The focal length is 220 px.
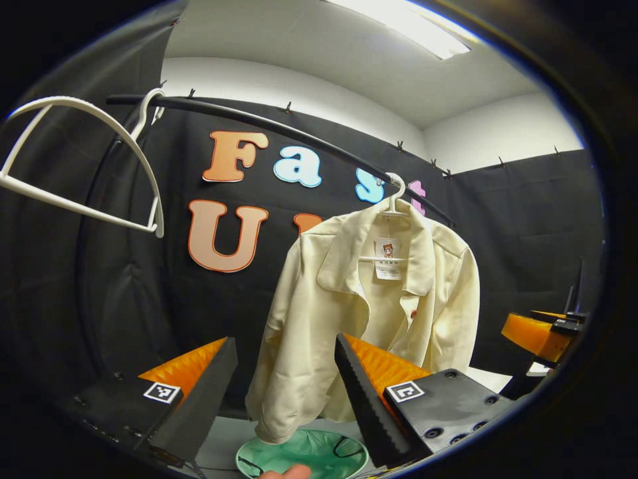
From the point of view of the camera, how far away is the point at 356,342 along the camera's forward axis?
0.14m

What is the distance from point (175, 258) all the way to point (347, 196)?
88.2cm

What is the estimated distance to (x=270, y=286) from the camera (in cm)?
86.1

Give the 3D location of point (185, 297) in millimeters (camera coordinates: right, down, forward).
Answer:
(-582, 293, 771)

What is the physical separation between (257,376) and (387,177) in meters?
0.59

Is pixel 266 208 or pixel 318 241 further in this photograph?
pixel 266 208

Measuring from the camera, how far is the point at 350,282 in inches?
14.38

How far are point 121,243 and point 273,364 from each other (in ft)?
2.54

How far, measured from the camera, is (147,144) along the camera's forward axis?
0.68 metres

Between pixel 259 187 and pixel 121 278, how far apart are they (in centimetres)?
75.3

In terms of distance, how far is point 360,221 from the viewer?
405mm

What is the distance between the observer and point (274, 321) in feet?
1.19

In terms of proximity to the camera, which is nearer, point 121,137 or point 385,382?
point 385,382

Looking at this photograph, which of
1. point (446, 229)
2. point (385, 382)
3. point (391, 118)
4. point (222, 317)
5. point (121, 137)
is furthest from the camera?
point (391, 118)

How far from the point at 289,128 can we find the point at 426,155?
8.336 ft

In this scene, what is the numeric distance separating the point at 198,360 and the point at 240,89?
1.87 m

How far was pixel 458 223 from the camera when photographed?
43.89 inches

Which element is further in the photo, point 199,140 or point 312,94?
point 312,94

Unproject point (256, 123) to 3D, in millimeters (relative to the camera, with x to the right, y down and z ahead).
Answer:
(-83, -192, 255)

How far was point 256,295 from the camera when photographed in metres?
0.84

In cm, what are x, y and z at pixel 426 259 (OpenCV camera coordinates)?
(19.5, 4.0, 34.5)

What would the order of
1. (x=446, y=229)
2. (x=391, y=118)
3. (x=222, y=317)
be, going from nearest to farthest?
(x=446, y=229) → (x=222, y=317) → (x=391, y=118)

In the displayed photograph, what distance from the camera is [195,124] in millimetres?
799
